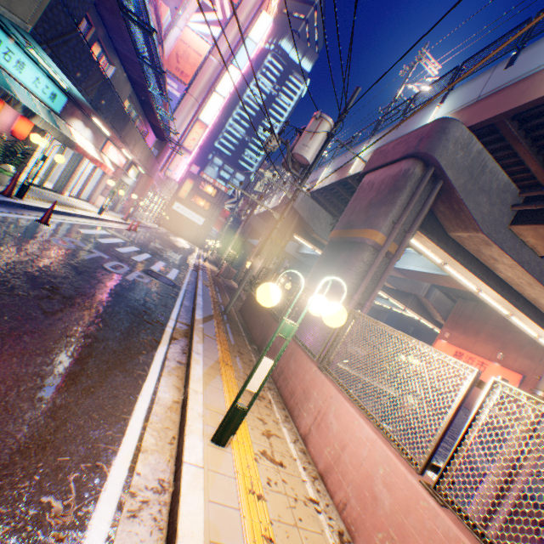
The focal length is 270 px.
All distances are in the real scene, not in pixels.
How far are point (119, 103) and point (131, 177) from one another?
32.5ft

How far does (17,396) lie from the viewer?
2.61 metres

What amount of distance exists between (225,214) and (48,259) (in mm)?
50641

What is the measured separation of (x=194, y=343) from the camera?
5688 mm

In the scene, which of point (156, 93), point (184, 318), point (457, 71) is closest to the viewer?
point (184, 318)

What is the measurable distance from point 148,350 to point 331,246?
8195mm

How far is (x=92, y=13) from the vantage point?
32.8ft

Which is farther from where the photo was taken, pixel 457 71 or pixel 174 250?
pixel 174 250

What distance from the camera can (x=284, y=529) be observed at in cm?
260

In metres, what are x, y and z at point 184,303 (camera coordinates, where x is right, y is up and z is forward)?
(-2.90, -1.05, 8.97)

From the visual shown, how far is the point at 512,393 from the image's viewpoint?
2.36 metres

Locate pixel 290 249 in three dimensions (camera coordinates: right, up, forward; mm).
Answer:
(3051, 3760, 45406)

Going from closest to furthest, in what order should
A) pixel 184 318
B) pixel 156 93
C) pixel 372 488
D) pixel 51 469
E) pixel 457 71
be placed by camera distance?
pixel 51 469, pixel 372 488, pixel 184 318, pixel 457 71, pixel 156 93

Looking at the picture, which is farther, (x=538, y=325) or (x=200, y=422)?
(x=538, y=325)

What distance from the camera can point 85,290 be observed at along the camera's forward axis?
573 centimetres

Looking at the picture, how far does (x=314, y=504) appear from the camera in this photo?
316cm

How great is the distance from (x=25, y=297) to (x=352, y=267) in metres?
8.16

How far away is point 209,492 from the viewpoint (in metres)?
2.53

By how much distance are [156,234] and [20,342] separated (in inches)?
1085

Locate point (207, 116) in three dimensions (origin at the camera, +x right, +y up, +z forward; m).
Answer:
(-6.90, 16.76, 29.23)

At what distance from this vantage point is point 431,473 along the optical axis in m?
11.6

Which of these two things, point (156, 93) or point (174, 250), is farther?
point (174, 250)

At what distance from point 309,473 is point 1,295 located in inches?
199
